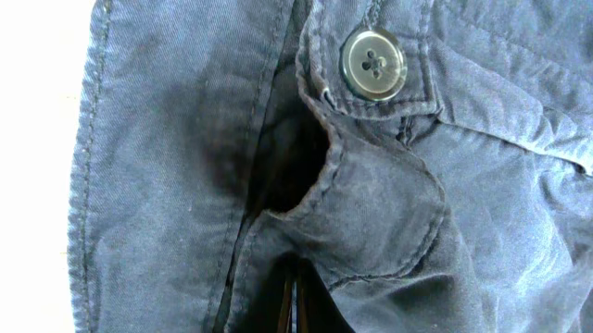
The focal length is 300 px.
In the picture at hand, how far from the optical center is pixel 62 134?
6.5 centimetres

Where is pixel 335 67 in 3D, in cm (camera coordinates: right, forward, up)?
(1.0, 7.7, 2.6)

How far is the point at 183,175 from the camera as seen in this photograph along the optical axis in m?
0.072

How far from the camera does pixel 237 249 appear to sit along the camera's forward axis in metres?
0.083

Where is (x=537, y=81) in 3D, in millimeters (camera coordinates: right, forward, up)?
(90, 111, 32)

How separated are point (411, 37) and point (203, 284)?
9.2 centimetres

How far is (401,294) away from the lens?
9.6 centimetres

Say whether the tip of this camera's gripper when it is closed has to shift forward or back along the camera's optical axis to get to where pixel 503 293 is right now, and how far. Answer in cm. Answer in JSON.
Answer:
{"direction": "forward", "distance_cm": 4.1}

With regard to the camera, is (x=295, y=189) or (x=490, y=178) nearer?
(x=295, y=189)

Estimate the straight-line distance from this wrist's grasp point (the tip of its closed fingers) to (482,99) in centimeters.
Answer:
8.4

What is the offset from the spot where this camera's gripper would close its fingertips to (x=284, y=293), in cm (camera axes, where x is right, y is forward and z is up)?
(-0.2, -2.5, 0.4)

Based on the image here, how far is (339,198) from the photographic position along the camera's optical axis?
0.071m

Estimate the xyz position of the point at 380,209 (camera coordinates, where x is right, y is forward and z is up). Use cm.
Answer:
(2.0, 7.4, -1.0)

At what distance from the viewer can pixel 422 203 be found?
76 mm

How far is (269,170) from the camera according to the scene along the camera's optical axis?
8.1 centimetres

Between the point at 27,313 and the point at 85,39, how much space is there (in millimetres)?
67

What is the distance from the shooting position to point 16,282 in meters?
0.070

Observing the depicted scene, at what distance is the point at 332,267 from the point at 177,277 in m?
0.042

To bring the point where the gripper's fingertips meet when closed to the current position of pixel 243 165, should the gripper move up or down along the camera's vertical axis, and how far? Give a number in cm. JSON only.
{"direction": "up", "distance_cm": 3.4}

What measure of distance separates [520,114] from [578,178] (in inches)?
2.81

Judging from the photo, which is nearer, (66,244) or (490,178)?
(66,244)

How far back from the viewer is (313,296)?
68mm

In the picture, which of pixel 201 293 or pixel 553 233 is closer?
pixel 201 293

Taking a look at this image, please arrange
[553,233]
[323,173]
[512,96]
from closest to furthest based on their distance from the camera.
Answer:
[323,173]
[512,96]
[553,233]

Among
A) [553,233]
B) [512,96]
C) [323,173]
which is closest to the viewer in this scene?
[323,173]

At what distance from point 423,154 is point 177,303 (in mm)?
87

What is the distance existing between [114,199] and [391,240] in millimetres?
67
